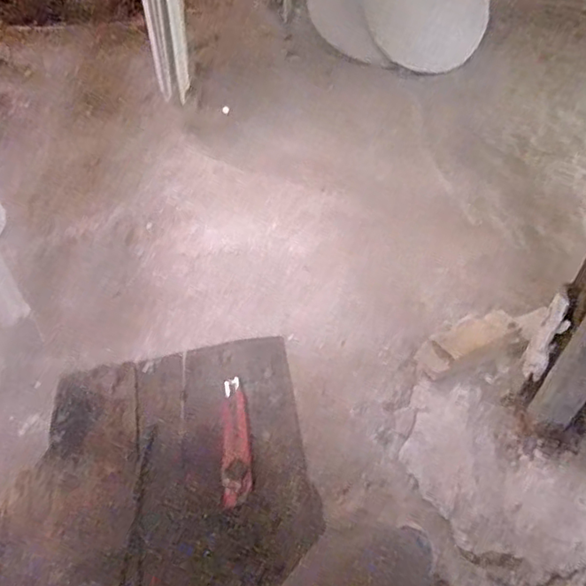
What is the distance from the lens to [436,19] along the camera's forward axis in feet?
6.618

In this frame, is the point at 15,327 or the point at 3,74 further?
the point at 3,74

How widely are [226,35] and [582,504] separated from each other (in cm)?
187.9

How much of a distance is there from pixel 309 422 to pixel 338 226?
1.838 feet

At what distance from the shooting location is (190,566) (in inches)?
23.44

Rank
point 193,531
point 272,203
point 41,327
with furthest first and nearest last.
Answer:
1. point 272,203
2. point 41,327
3. point 193,531

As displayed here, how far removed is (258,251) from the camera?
152.6cm

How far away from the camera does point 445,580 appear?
3.497 feet

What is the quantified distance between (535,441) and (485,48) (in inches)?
62.43

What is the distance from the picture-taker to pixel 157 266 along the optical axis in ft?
4.899

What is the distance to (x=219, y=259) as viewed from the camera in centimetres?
151.0

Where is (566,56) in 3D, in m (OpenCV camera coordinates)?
(0.997, -0.864, 2.218)

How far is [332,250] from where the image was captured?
152.2 centimetres

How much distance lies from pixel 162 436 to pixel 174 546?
12.1 cm

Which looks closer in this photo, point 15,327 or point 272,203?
point 15,327

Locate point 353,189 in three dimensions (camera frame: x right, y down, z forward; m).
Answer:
(0.167, -0.285, 1.678)

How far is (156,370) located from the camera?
73.5cm

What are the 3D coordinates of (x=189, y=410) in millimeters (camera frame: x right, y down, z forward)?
(-119, 135, 700)

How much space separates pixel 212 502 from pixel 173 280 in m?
0.897

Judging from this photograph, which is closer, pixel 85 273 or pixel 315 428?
pixel 315 428

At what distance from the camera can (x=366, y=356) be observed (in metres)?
1.325

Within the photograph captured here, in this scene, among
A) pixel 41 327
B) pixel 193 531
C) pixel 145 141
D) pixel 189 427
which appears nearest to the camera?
pixel 193 531

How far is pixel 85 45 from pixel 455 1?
131.0 centimetres
